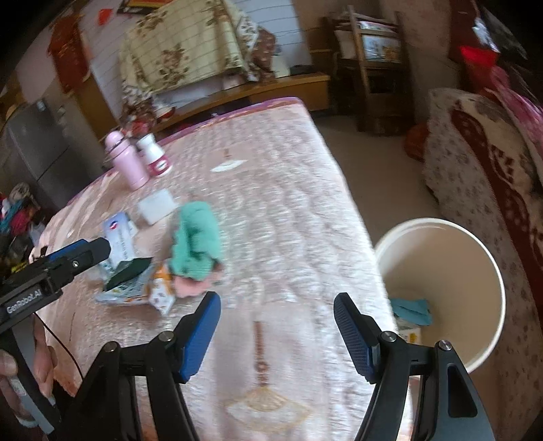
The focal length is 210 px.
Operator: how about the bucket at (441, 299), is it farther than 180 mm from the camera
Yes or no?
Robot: yes
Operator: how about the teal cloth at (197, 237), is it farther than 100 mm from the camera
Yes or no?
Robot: yes
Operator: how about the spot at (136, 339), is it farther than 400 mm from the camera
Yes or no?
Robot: no
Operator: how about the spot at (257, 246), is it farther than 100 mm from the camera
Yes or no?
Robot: yes
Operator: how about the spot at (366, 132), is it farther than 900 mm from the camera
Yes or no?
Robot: yes
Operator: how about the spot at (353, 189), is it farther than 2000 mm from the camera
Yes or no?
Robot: no
